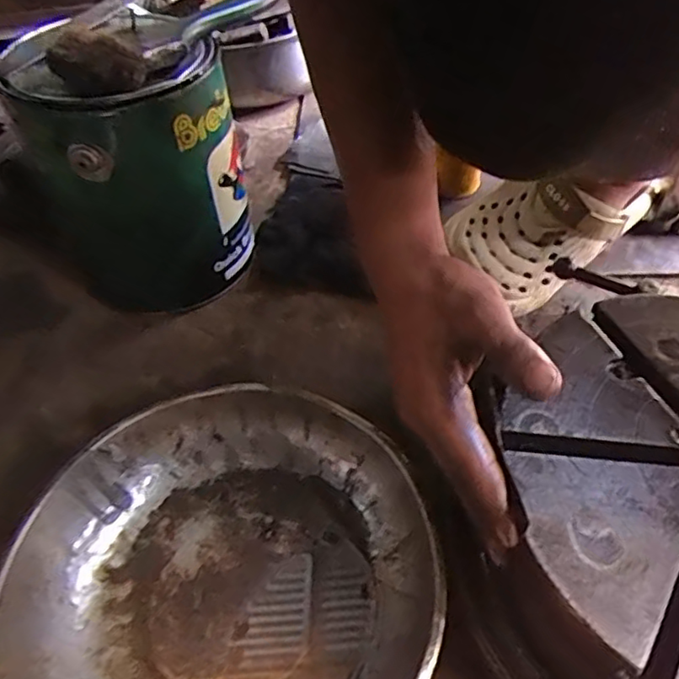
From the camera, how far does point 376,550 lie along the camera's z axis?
406 millimetres

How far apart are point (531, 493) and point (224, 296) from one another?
1.202 feet

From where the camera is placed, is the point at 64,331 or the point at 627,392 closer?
the point at 627,392

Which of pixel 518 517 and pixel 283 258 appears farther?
pixel 283 258

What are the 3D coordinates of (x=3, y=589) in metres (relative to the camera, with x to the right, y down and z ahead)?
(-0.191, 0.142, 0.370)

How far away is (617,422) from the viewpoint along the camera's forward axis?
33.0cm

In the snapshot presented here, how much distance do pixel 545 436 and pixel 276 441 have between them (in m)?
0.202

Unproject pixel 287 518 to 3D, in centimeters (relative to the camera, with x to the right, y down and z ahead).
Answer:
(-3.4, 12.4, 43.0)

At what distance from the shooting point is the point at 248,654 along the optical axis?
0.384 m

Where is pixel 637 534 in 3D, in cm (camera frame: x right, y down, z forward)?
(14.8, 9.5, 29.0)

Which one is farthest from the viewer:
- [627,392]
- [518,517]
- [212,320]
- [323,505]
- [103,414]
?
[212,320]

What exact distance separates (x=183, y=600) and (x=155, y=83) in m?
0.348

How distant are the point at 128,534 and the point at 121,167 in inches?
10.29

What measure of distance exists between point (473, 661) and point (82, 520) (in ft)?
0.858

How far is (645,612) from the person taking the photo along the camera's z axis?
0.882 ft

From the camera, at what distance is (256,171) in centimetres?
71.6

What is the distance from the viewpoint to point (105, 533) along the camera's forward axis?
42.4cm

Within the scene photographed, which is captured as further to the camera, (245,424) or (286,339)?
(286,339)

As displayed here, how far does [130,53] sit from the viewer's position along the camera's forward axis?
0.405 metres

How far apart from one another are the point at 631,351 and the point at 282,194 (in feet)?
1.437

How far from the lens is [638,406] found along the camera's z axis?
33.6cm

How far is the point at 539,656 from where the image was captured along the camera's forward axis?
34.4cm

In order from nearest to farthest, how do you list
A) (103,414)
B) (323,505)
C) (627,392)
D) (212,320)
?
(627,392)
(323,505)
(103,414)
(212,320)
